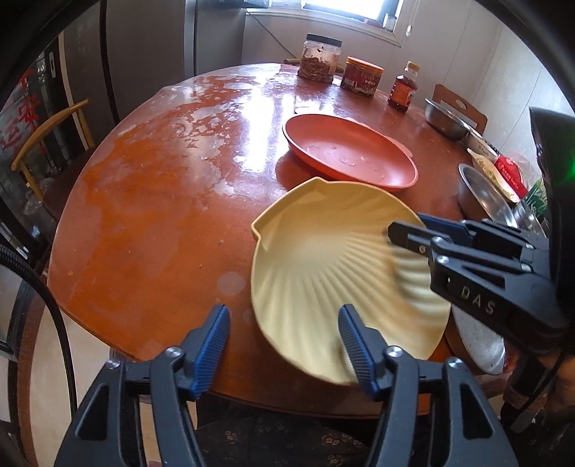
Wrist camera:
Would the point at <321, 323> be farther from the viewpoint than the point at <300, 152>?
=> No
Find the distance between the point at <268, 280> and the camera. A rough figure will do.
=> Roughly 5 in
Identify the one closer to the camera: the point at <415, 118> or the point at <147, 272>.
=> The point at <147, 272>
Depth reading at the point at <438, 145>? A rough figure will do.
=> Roughly 14 in
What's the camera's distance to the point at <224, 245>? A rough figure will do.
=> Roughly 6 in
